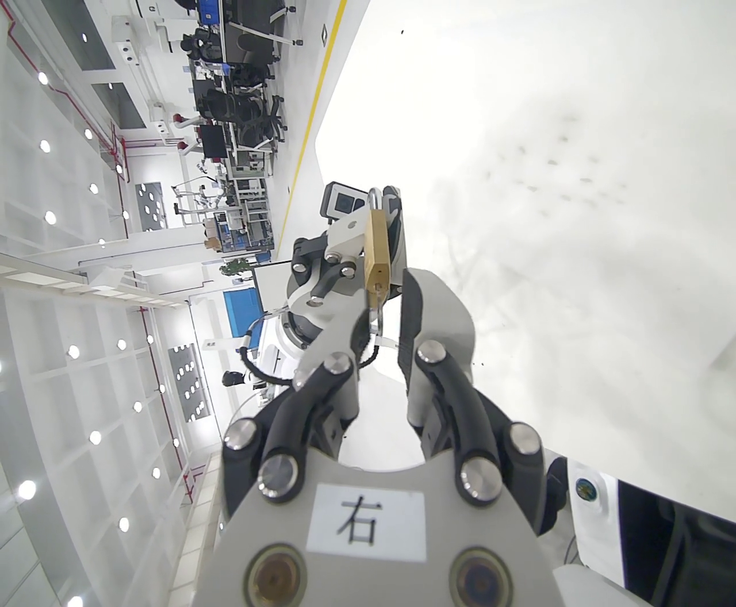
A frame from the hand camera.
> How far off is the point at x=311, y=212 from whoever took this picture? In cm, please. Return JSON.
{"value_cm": 333.5}
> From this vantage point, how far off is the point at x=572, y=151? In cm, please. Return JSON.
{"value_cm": 19.5}
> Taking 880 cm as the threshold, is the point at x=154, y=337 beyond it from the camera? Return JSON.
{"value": false}
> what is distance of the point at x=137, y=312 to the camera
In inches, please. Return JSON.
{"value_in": 206.7}
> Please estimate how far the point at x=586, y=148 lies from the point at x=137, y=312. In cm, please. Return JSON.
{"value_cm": 714.1}
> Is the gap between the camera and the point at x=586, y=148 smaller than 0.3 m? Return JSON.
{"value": true}
